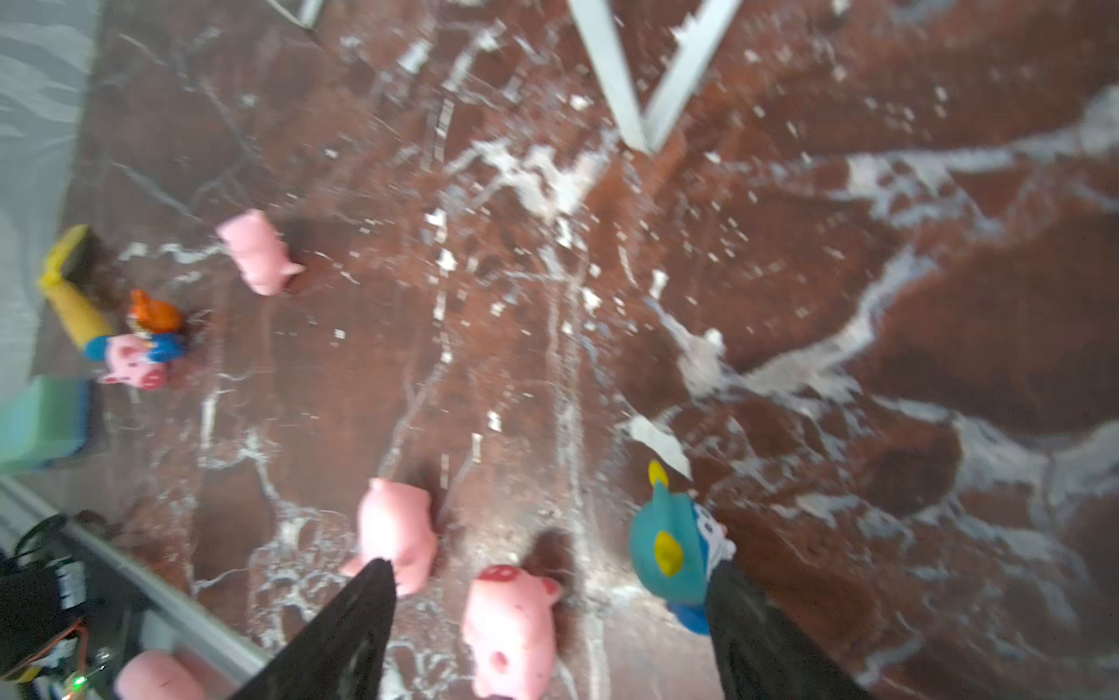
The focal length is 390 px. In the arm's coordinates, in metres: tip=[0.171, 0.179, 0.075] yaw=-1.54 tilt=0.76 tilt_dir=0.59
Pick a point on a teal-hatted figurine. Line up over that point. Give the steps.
Teal-hatted figurine: pixel (672, 546)
Spot straight below the gripper: (619, 515)
Offset right in the image ≈ 0.026 m
Offset up in the image ≈ 0.002 m
Image right, in the arm's axes = (cos(yaw), sin(yaw)) = (cos(-1.54), sin(-1.54)) = (0.031, -1.000)
Image up, in the arm's axes = (-sin(yaw), cos(yaw)) = (1.000, 0.031)
Move = offset right · image right + offset up · image up = 0.026 · (0.031, -1.000) + 0.002 · (1.000, 0.031) = (0.003, -0.026) m
New position = tip + move = (0.171, 0.179) + (0.003, -0.026) = (0.174, 0.153) m
Length of the move = √(0.003² + (-0.026)²) = 0.026 m
Already lined up (within 0.02 m)? 0.026 ≥ 0.02, so no
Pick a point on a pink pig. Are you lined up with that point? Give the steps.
Pink pig: pixel (510, 623)
Spot straight below the gripper: (619, 515)
Offset right in the image ≈ -0.032 m
Offset up in the image ≈ -0.032 m
Image right, in the arm's axes = (cos(yaw), sin(yaw)) = (cos(-1.54), sin(-1.54)) = (0.031, -1.000)
Image up, in the arm's axes = (-sin(yaw), cos(yaw)) = (1.000, 0.031)
Move = offset right · image right + offset up · image up = -0.032 · (0.031, -1.000) + (-0.032) · (1.000, 0.031) = (-0.033, 0.031) m
New position = tip + move = (0.171, 0.179) + (-0.033, 0.031) = (0.138, 0.210) m
Length of the move = √((-0.033)² + 0.031²) = 0.045 m
Lined up (within 0.02 m)? 0.045 ≥ 0.02, so no
